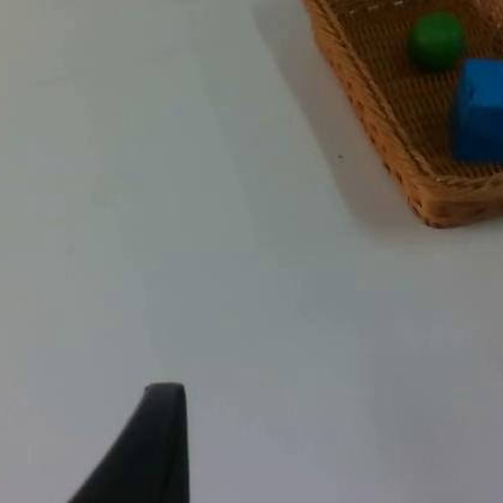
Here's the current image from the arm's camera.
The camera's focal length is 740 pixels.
Operator: If the blue cube near (499, 103) were pushed to the left in the image, would it end up nearer the photo's centre?
Robot: Yes
Operator: Dragging the blue cube near (499, 103) to the left in the image: toward the centre or away from the centre?
Robot: Toward the centre
